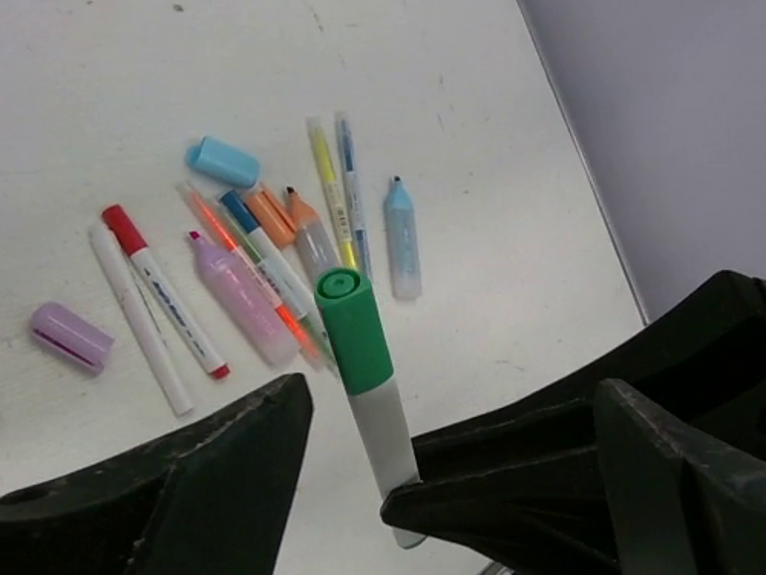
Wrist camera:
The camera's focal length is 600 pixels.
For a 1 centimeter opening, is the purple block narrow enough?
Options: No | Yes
No
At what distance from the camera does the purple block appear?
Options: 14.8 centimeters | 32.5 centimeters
32.5 centimeters
